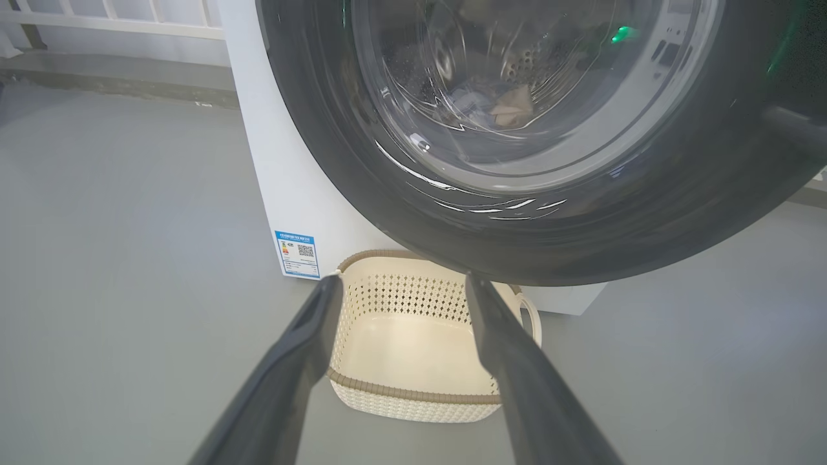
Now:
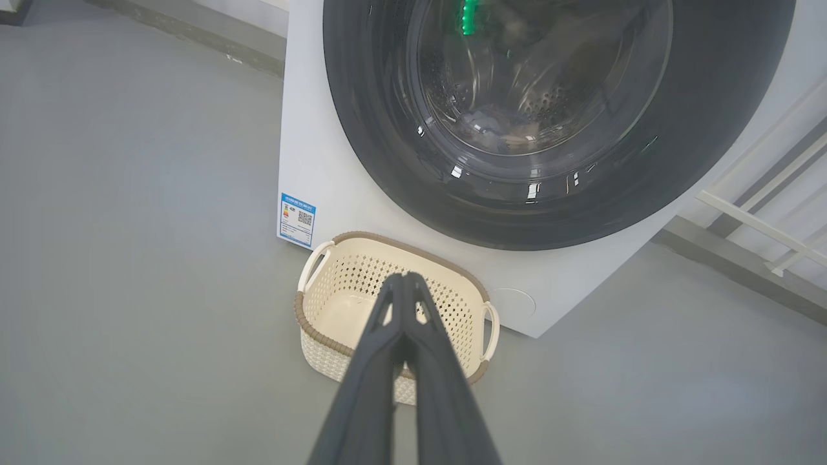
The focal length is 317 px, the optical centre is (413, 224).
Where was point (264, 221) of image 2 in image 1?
[268, 261]
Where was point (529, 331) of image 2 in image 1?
[571, 310]
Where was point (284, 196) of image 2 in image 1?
[278, 234]
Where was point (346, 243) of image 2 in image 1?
[354, 267]
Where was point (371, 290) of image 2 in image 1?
[392, 308]
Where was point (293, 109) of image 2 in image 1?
[259, 141]
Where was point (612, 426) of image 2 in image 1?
[686, 392]
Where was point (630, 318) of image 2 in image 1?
[675, 266]
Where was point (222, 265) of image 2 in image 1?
[234, 319]
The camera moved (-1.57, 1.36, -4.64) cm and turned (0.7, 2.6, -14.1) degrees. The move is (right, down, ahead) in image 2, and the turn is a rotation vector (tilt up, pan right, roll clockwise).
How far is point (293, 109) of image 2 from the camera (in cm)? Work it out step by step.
In image 1: (259, 141)
Lens distortion: small
Without the rotation = (259, 141) rotated by (-0.7, -2.6, 14.1) degrees = (267, 106)
Disparity in x = 267 - 293 = -26 px
Pixels from centre = 267 - 413 = -146 px
Depth = (focal length * move right - pixels from centre * move ahead) / disparity = (317 * (-1.57) - (-146) * (-4.64)) / (-26) = (-497.69 - 677.44) / (-26) = -1175.13 / (-26) = 45.2 cm
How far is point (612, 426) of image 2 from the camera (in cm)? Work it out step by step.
In image 1: (686, 392)
Lens distortion: too large to triangulate
Depth by eye ≈ 56.8 cm
